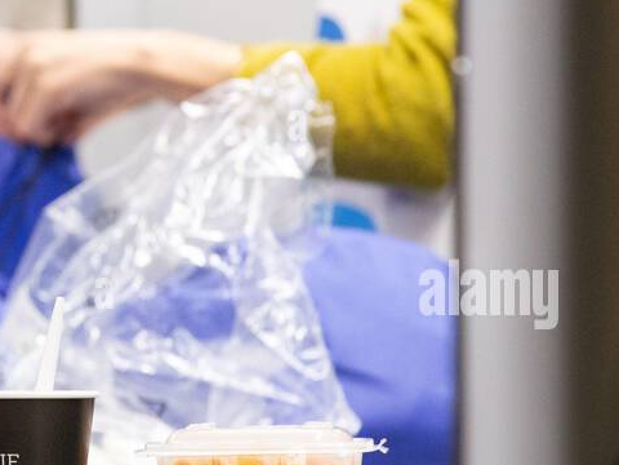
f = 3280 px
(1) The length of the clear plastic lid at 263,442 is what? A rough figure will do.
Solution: Around 14 cm, longest side.
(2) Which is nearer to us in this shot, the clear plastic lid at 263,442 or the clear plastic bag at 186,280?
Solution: The clear plastic lid.
